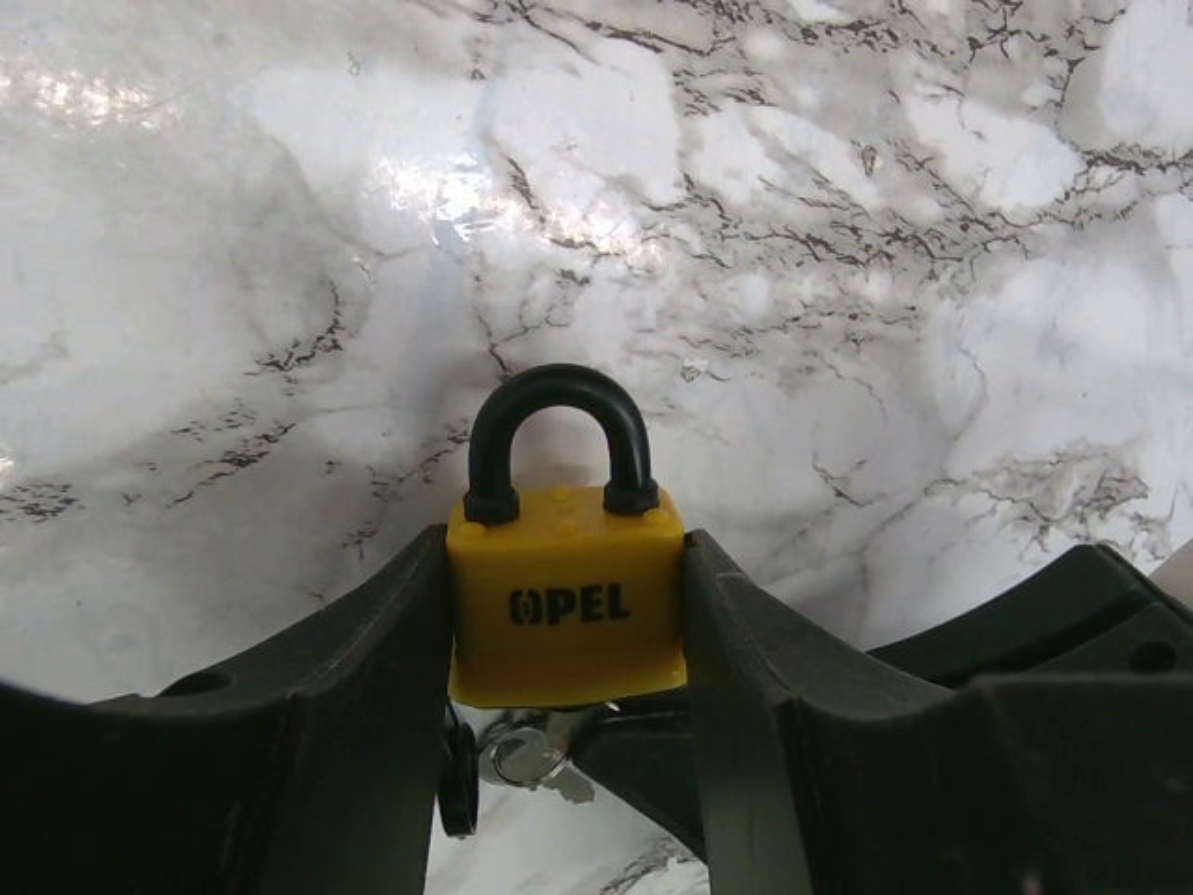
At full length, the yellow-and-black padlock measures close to 6 cm.
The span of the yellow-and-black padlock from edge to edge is 4 cm.
